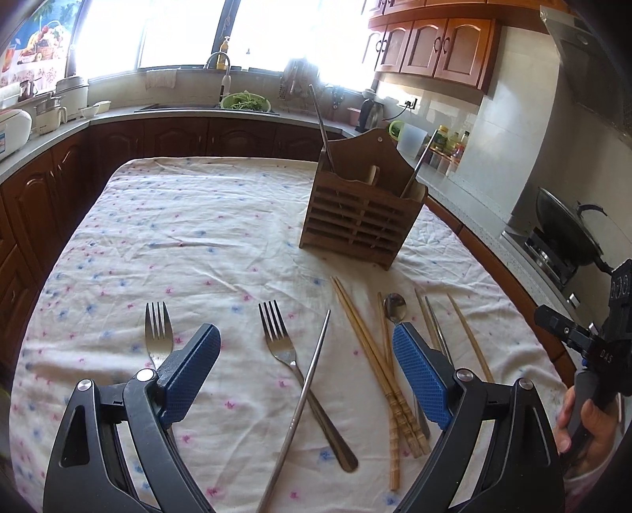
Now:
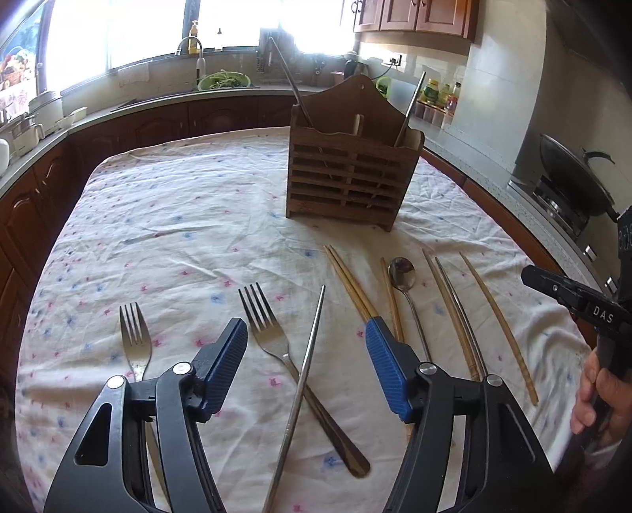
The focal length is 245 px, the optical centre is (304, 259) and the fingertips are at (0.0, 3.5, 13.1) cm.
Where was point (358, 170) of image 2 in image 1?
[367, 214]
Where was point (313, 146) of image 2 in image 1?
[332, 189]
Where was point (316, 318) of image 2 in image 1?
[321, 335]
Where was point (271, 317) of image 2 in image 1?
[283, 331]
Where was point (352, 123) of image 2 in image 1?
[369, 173]
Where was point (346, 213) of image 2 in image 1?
[352, 250]
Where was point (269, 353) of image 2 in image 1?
[280, 360]
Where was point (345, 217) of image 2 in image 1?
[351, 253]
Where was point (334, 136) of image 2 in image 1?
[352, 183]
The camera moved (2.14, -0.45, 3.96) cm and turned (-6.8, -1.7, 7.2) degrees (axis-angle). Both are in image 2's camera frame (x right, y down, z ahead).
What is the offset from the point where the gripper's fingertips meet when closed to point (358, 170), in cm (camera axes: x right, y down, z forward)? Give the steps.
In image 1: (367, 214)
Lens distortion: too large to triangulate
Depth ≈ 25.8 cm
Right of the camera ≈ 6.1 cm
Down from the camera ≈ -10.0 cm
From the fingertips = (right, down, depth) − fingertips = (6.1, -10.0, 25.8) − (0.0, 3.5, 13.1) = (6.1, -13.5, 12.7) cm
If I closed now, would that point be between the fingertips? no
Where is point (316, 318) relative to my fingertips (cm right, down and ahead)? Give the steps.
In image 1: (321, 335)
Lens distortion: small
With the camera's turn undone = (321, 335) rotated by (6.8, 1.7, -7.2) degrees = (335, 301)
Parallax in x = 335 − 316 = 19 px
Pixels from centre = 335 − 304 = 31 px
Depth = (focal length × move right − pixels from centre × move ahead) / parallax = (245 × 2.14 − 31 × 3.96) / 19 = (524.3 − 122.76) / 19 = 401.54 / 19 = 21.1 cm
Right of the camera = (x − centre x) × depth / focal length = (316 − 304) × 21.1 / 245 = 1.0 cm
Down from the camera = (y − centre y) × depth / focal length = (318 − 259) × 21.1 / 245 = 5.1 cm
From the fingertips = (right, down, depth) − fingertips = (1.0, 5.1, 21.1) − (0.0, 3.5, 13.1) = (1.0, 1.6, 8.0) cm
If I closed now, would that point be between the fingertips? no
